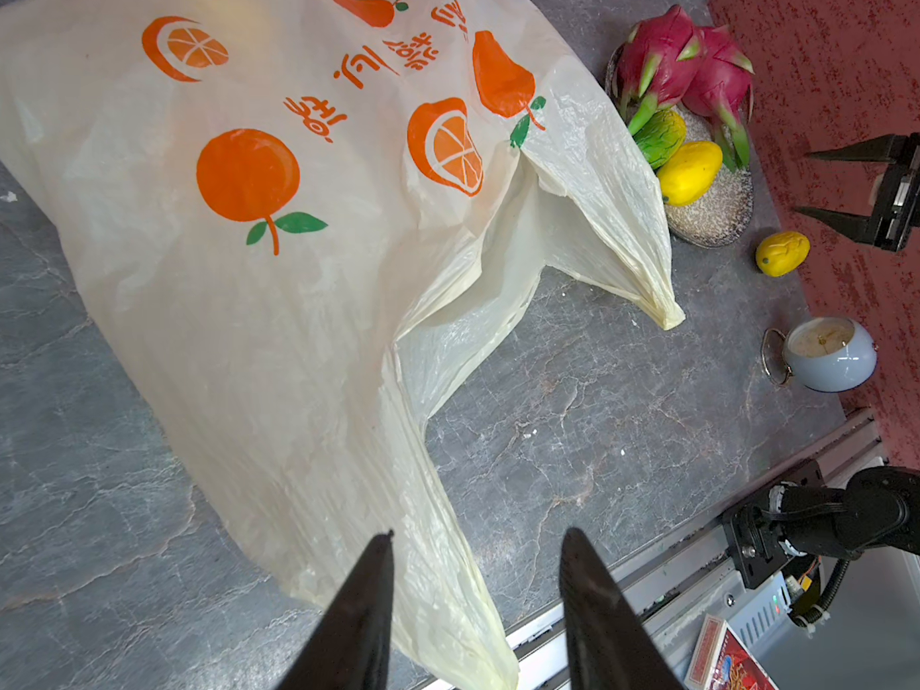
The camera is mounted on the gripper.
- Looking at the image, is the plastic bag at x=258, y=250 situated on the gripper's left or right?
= left
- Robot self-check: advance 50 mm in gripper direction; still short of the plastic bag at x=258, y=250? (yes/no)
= Yes
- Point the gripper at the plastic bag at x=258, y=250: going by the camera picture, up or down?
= up
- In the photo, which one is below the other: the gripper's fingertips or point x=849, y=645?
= Point x=849, y=645
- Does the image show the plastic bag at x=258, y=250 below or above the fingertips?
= Above
